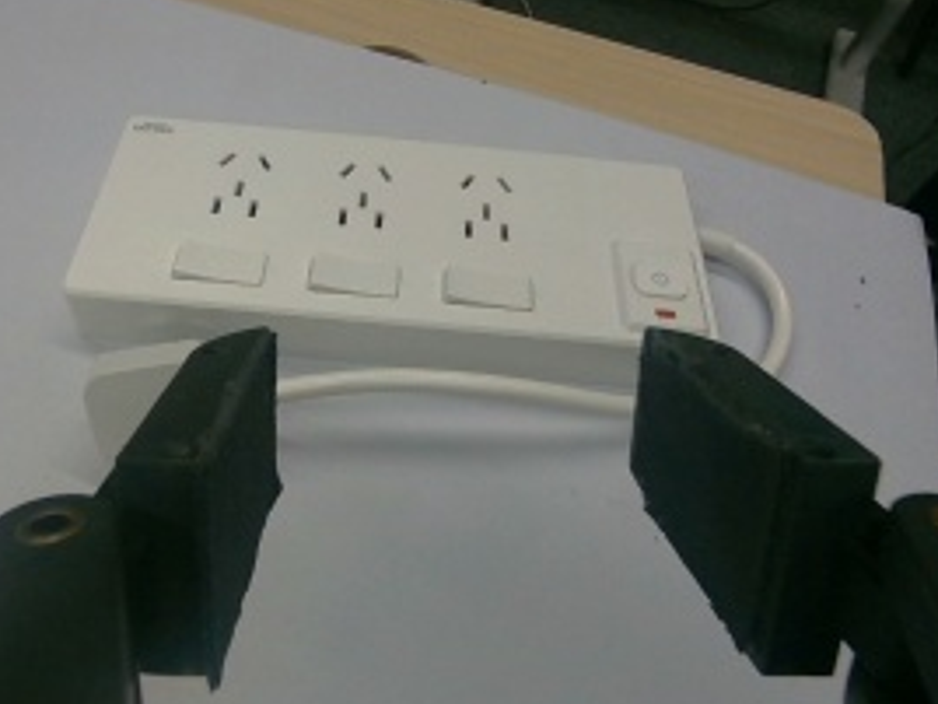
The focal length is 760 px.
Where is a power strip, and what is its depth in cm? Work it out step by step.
Pixel: (442, 257)
Edges: (86, 227), (703, 281)
Size in the image = √((703 - 86)² + (281 - 227)²) = 619 px
Actual size ≈ 21.0 cm
Distance from the camera = focal length · actual size / size in the image = 760 · 21.0 / 619 = 25.8 cm
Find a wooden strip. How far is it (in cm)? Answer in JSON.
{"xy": [761, 120], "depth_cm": 39.4}
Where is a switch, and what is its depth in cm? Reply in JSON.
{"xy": [477, 288], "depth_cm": 25.0}
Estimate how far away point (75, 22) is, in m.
0.362
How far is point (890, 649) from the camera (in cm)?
6.5
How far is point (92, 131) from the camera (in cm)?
31.9
